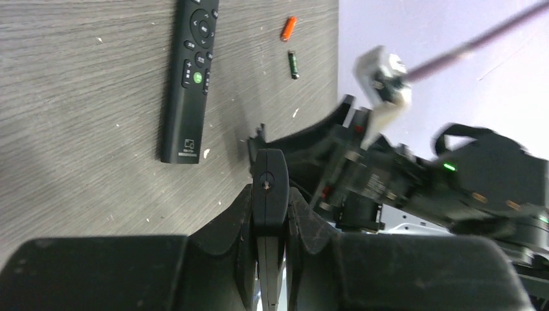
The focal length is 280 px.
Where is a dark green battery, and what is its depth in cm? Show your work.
Position in the image: (293, 65)
Edges: (291, 51), (295, 79)
Apparent size = √((295 - 291)² + (79 - 51)²) = 28 px
True size ≈ 4.2 cm
Distance = focal length × true size / apparent size = 280 × 4.2 / 28 = 42.0 cm
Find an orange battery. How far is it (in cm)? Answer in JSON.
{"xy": [289, 28], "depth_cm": 38.8}
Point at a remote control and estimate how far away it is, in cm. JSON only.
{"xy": [186, 103], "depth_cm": 22.2}
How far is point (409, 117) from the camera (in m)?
0.706
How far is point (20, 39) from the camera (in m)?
0.134
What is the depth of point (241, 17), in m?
0.296
